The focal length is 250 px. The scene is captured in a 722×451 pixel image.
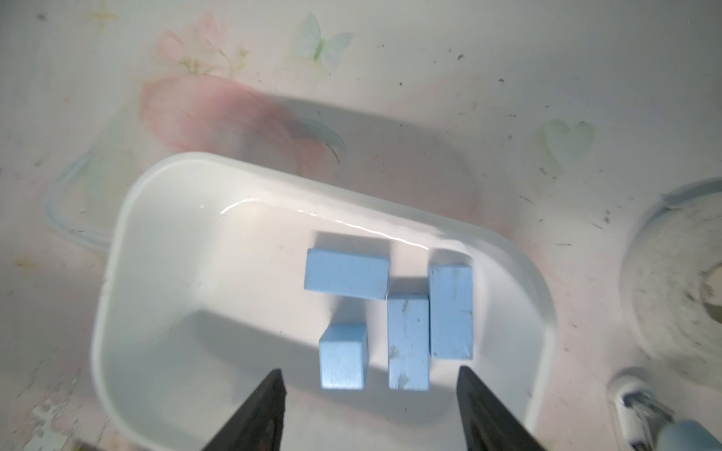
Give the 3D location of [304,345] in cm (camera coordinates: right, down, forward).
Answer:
(-4.7, 8.3, 20.1)

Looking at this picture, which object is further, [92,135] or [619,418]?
[92,135]

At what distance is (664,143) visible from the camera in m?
0.176

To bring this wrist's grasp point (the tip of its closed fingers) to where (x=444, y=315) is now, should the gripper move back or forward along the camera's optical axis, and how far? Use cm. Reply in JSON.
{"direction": "forward", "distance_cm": 8.0}

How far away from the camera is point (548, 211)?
18.3 cm

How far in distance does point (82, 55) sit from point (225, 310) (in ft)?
0.782

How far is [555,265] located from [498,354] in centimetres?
7.2

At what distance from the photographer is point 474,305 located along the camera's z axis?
188 millimetres

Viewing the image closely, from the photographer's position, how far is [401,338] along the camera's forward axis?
0.178m

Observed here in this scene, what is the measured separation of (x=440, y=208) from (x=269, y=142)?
14.3 cm

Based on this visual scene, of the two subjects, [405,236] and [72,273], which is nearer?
[405,236]

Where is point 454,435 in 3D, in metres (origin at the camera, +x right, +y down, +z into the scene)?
(0.068, 0.143, 0.192)

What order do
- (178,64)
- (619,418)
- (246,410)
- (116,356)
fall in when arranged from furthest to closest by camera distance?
(178,64)
(619,418)
(116,356)
(246,410)

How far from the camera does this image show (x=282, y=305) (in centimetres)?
20.2

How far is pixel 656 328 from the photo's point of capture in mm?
175

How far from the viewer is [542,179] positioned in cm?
18.3

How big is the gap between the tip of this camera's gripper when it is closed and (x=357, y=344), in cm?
7.3

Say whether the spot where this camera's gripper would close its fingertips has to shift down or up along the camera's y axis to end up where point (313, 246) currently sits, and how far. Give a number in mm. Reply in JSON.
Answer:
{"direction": "up", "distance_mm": 41}

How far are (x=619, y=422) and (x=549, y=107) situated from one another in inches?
8.52

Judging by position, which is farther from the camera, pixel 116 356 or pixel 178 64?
pixel 178 64

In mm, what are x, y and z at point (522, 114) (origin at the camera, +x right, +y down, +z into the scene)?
(115, -81, 185)

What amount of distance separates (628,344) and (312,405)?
0.773 feet

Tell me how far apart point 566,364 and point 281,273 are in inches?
8.69

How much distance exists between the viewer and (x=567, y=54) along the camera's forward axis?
181 millimetres

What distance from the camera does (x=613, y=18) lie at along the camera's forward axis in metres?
0.178

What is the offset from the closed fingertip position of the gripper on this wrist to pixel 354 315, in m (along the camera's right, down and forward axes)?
(-0.008, 0.009, 0.102)

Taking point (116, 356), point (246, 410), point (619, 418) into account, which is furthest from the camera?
point (619, 418)
